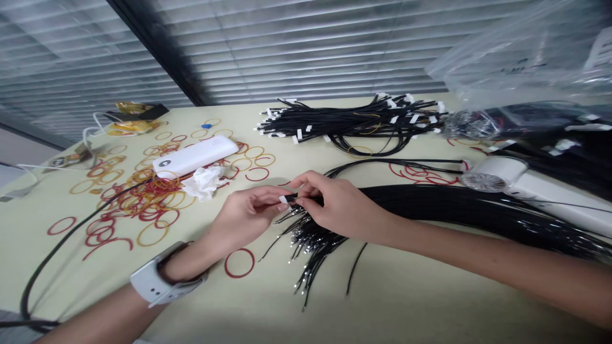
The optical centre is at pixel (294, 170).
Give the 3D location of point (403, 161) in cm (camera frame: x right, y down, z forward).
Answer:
(18.3, -2.1, 25.2)

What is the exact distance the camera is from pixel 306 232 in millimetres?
188

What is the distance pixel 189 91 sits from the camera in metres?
0.45

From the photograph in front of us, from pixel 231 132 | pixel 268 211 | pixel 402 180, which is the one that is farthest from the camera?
pixel 231 132

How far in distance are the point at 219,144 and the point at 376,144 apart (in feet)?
0.99

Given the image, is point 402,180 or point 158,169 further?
point 158,169

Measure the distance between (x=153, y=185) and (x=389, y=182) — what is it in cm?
39.9

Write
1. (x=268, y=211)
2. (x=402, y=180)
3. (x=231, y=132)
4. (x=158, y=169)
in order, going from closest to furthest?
(x=268, y=211) → (x=402, y=180) → (x=158, y=169) → (x=231, y=132)

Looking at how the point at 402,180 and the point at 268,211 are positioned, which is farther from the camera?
the point at 402,180

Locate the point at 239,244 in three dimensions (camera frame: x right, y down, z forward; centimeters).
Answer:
(-5.5, 9.8, 15.1)

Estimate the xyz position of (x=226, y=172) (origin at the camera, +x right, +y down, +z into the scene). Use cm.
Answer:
(-12.8, 0.4, 28.2)

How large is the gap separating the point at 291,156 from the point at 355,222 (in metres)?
0.19

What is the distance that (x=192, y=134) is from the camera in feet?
1.26

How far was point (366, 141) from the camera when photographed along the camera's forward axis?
29.6cm

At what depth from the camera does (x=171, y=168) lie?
26.4 centimetres

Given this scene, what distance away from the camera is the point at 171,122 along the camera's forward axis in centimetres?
44.2

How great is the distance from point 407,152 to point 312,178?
0.21m

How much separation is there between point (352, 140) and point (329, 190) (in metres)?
0.20

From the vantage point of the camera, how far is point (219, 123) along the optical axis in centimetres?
40.7

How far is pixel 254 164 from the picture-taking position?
287 mm

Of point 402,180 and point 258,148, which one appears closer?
point 402,180

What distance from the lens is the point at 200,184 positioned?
22.0 centimetres

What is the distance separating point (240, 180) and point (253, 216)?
11.7 centimetres
